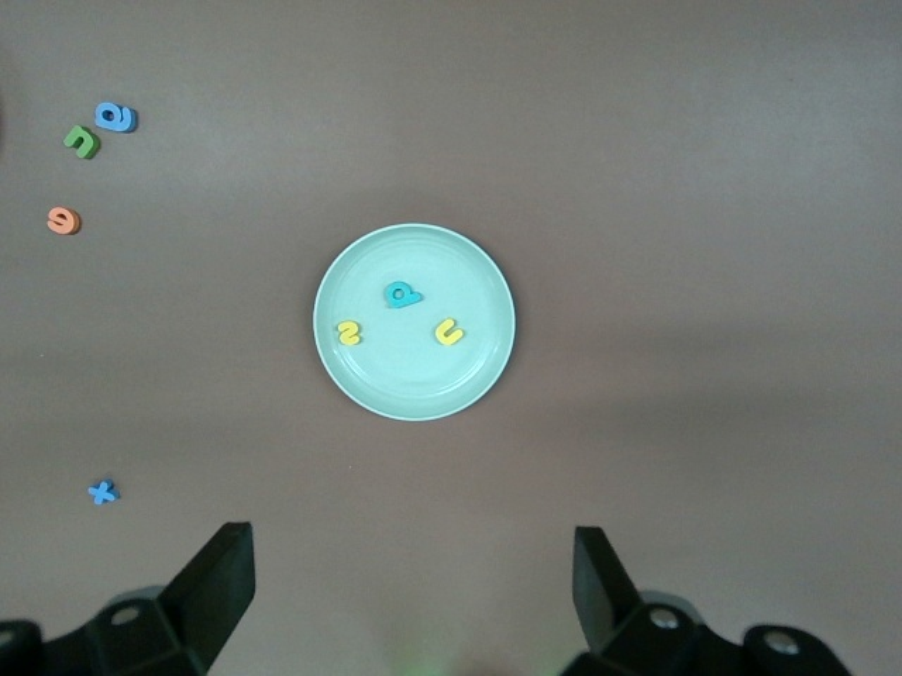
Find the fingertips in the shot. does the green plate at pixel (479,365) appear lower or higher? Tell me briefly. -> The green plate at pixel (479,365) is higher in the shot.
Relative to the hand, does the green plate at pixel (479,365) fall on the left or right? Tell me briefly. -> I'm going with right.
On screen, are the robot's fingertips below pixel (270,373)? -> Yes.
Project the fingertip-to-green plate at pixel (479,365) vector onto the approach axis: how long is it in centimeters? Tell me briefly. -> 40.0 cm in the pointing direction.
